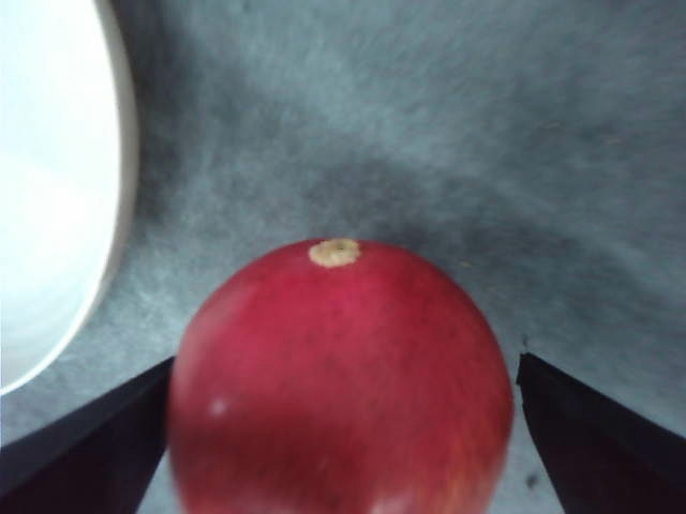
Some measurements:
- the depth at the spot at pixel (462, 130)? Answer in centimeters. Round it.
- 13 centimeters.
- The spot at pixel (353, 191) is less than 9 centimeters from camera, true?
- Nope.
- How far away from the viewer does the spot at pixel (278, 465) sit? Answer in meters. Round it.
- 0.08 meters.
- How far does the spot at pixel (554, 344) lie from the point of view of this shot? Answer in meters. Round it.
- 0.14 meters.
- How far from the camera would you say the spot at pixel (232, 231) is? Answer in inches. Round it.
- 6 inches.
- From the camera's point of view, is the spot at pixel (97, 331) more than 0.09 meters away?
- Yep.
